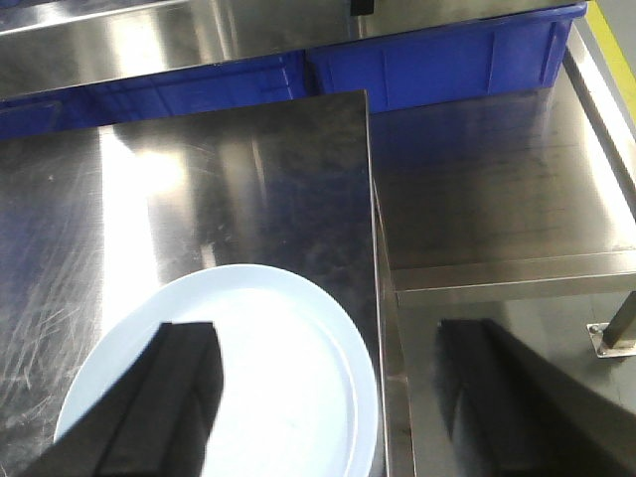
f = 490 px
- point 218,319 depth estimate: 32.3 centimeters.
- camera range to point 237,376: 30.1 centimeters.
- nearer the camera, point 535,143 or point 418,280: Point 418,280.
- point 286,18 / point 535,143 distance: 66.5 centimeters.
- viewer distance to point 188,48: 41.1 centimeters.
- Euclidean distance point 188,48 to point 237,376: 26.7 centimeters.
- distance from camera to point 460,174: 89.8 centimeters.
